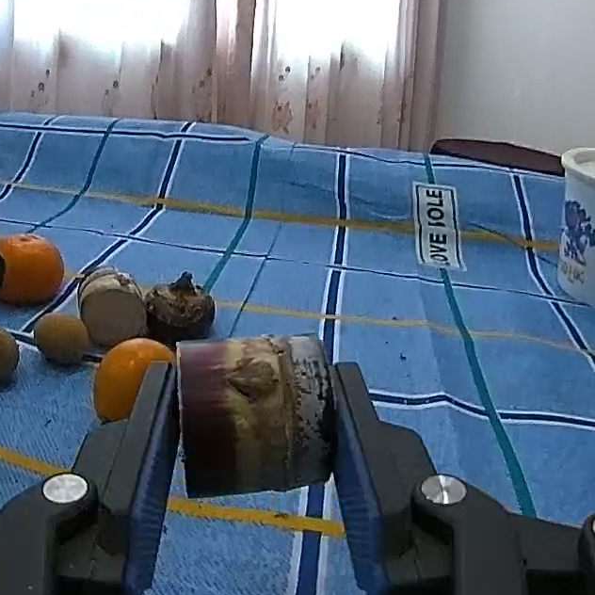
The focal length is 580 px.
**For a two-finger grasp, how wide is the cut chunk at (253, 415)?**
2.9 centimeters

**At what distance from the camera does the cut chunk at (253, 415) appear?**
10.3 centimeters

